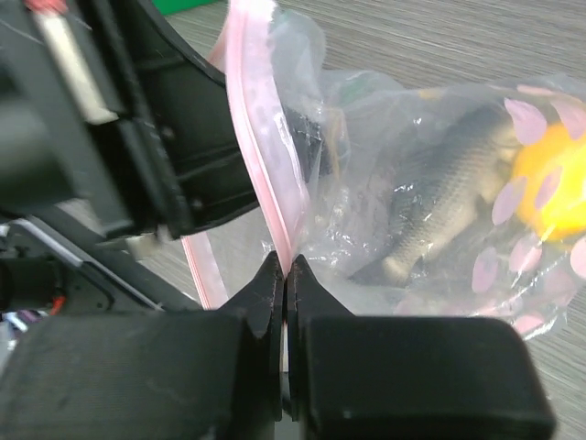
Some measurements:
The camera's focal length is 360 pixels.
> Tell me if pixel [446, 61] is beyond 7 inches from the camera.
yes
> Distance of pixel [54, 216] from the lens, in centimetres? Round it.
I'd say 47 centimetres.
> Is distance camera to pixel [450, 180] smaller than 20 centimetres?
no
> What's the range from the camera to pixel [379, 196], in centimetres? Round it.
It's about 33 centimetres away.
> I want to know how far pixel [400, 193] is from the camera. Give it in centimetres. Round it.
Approximately 33 centimetres.
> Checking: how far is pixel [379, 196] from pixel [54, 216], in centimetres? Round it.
About 42 centimetres, straight-line.
